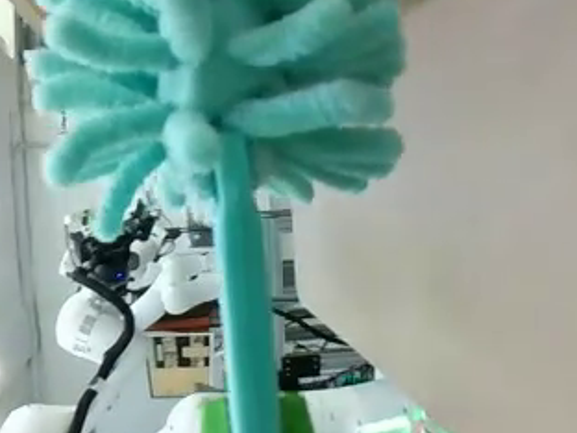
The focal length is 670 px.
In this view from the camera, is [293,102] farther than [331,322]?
No

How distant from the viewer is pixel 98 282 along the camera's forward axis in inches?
44.71

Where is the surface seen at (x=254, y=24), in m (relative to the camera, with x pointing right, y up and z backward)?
(-0.007, 0.042, -0.142)

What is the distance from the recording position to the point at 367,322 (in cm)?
80.0

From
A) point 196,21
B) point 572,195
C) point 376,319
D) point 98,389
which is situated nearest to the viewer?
point 196,21

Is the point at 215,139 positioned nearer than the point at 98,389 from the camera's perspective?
Yes

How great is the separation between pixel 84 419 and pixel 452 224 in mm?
804

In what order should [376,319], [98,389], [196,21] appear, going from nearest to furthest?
[196,21] < [376,319] < [98,389]

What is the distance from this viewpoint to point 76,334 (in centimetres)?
116.6

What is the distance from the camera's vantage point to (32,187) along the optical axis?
619.7cm

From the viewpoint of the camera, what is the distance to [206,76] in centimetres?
13.9

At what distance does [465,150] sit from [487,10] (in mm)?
115

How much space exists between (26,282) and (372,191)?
6091 millimetres

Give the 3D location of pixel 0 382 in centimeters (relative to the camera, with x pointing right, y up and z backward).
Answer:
(-229.0, -131.6, -485.7)

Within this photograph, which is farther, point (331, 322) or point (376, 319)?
point (331, 322)

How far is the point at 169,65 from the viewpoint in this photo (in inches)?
5.53

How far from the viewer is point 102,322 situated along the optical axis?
116.5 centimetres

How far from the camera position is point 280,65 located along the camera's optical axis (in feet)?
0.473

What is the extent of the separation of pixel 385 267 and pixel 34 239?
6084 millimetres

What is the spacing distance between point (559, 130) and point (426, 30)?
8.80 inches

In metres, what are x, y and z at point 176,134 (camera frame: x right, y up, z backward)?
(-0.024, 0.018, -0.140)

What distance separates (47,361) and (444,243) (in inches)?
253.16

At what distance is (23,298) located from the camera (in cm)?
595.9
